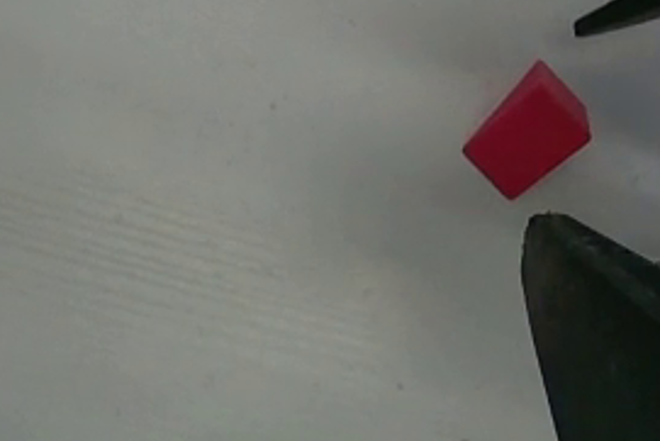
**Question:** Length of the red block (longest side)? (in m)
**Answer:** I'd put the red block at 0.047 metres.

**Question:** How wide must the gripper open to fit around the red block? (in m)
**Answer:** Roughly 0.033 metres.

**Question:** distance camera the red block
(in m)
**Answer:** I'd estimate 0.371 metres.

